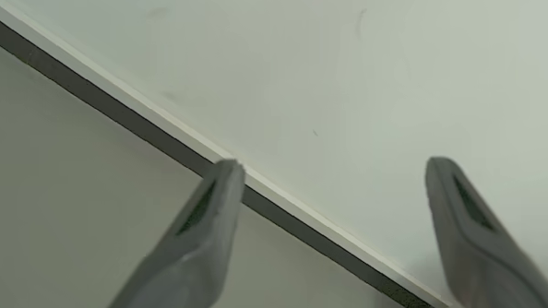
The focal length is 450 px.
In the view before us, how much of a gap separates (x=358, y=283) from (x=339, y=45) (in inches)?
18.64

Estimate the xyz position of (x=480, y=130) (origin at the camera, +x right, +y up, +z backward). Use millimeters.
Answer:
(299, 34, -624)

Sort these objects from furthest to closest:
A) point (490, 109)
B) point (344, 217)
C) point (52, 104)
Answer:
point (344, 217) → point (52, 104) → point (490, 109)

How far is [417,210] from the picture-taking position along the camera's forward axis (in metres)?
0.738

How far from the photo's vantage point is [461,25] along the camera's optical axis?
0.539 m

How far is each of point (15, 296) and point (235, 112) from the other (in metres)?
0.351

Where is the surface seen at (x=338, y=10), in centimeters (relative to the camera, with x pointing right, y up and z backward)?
(8.2, 18.2, -55.8)

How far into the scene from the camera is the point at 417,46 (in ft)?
1.858

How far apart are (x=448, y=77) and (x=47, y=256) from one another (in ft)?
1.784

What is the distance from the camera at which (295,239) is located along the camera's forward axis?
81.2cm

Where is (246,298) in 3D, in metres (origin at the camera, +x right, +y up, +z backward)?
(-0.038, -0.214, -0.680)

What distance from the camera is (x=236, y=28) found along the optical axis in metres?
0.599

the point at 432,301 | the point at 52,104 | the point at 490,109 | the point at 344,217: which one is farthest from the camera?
the point at 432,301

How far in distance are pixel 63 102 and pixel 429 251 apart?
64.6cm

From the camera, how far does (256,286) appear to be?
0.702m

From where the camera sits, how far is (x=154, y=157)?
73.0 centimetres

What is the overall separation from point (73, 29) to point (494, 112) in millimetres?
601

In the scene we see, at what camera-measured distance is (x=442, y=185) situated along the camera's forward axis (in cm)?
9.0

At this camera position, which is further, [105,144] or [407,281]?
[407,281]

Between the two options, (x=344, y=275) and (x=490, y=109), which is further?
(x=344, y=275)

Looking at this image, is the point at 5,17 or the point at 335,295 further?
the point at 335,295

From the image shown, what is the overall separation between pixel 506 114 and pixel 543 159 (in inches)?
4.10

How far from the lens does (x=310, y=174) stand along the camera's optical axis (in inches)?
28.77
